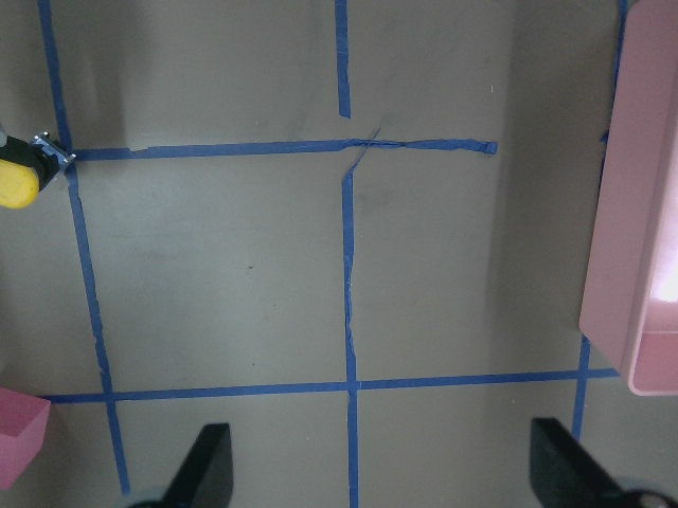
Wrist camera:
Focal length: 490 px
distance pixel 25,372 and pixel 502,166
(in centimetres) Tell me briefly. The 3D distance between pixel 25,372 and pixel 502,166 comes to 49.4 cm.
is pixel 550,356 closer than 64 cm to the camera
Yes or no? yes
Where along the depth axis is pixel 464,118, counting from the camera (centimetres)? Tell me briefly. Along the camera's viewing axis, pixel 464,118 is 42.8 cm out.
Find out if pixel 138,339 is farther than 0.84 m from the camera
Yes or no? no
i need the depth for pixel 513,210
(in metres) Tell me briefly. Pixel 513,210 sits 0.450 m from the camera.
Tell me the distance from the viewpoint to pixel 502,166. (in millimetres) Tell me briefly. The camera is separated from pixel 502,166 by 439 mm.
